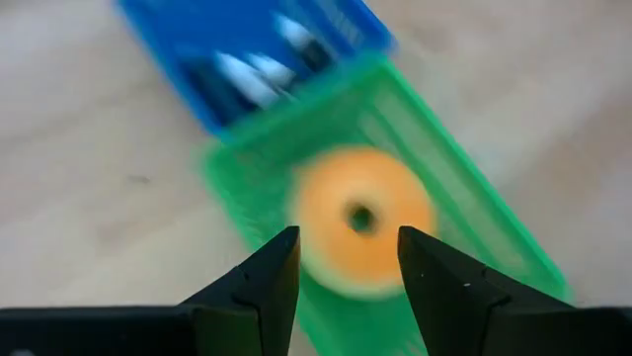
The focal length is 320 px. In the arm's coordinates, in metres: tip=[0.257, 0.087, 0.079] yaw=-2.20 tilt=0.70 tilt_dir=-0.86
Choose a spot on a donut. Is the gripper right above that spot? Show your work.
Donut: pixel (360, 218)
Spot straight below the gripper: (320, 253)
Offset right in the image ≈ 0.022 m
Offset up in the image ≈ 0.019 m
Image right, in the arm's axes = (cos(yaw), sin(yaw)) = (cos(-2.20), sin(-2.20)) = (-0.589, -0.808)
Image up, in the arm's axes = (-sin(yaw), cos(yaw)) = (0.808, -0.589)
Move = offset right × image right + offset up × image up = 0.022 × (-0.589, -0.808) + 0.019 × (0.808, -0.589) = (0.002, -0.029) m
New position = tip + move = (0.257, 0.087) + (0.002, -0.029) = (0.259, 0.058) m
Distance to move = √(0.002² + (-0.029)²) = 0.029 m
Lined up (within 0.02 m)? 0.029 ≥ 0.02, so no
